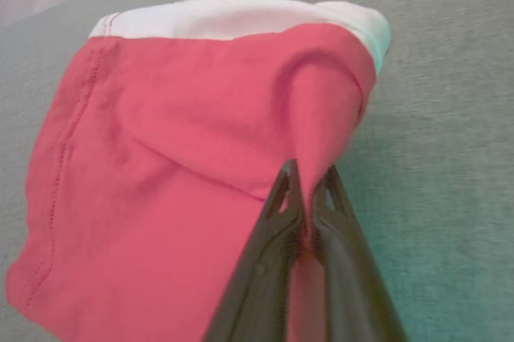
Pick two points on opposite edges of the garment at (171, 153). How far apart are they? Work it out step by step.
Real size ≈ 17.2 cm
Opposite edges: (44, 327), (284, 0)
Apparent size = √((284 - 44)² + (327 - 0)²) = 406 px
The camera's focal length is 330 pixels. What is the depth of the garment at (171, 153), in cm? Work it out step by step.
Depth = focal length · real size / apparent size = 330 · 17.2 / 406 = 14.0 cm
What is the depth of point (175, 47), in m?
0.156
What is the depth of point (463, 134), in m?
0.152
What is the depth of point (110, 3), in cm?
29.5
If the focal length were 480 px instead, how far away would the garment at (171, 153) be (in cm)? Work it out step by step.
Depth = focal length · real size / apparent size = 480 · 17.2 / 406 = 20.3 cm
